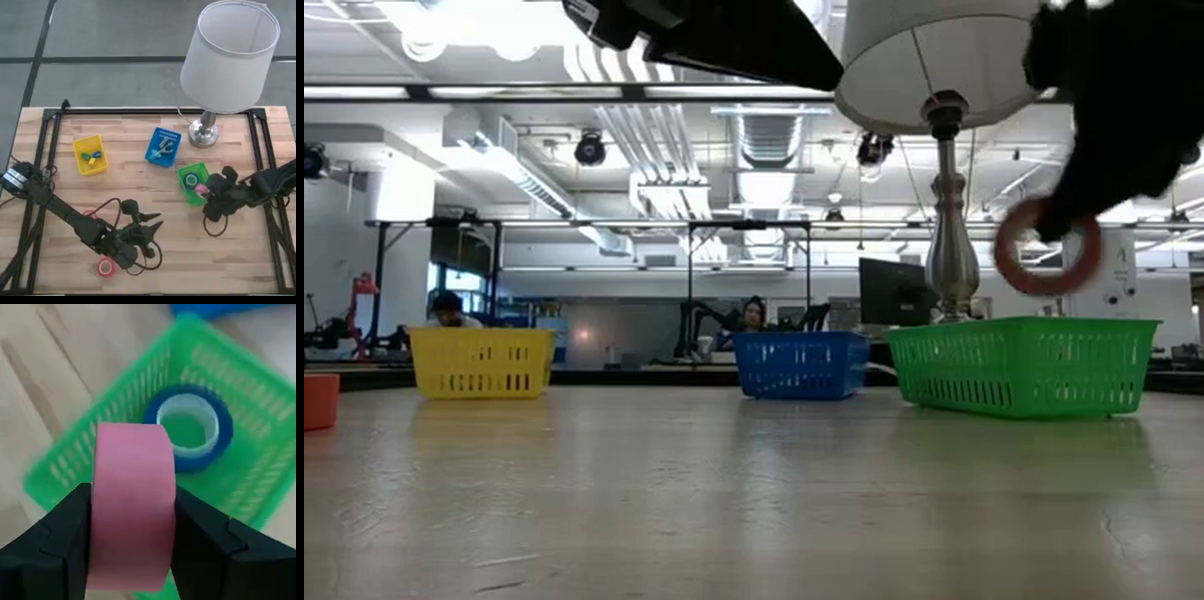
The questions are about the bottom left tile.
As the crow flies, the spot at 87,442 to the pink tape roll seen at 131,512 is 4 in.
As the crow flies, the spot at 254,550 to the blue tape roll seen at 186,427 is 6 in.
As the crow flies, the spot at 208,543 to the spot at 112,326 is 9 in.
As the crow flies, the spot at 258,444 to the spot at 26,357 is 8 in.
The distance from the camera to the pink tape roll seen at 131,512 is 3 in.
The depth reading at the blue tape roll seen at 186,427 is 9 in.
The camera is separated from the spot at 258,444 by 9 in.
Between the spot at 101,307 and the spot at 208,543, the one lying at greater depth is the spot at 101,307.
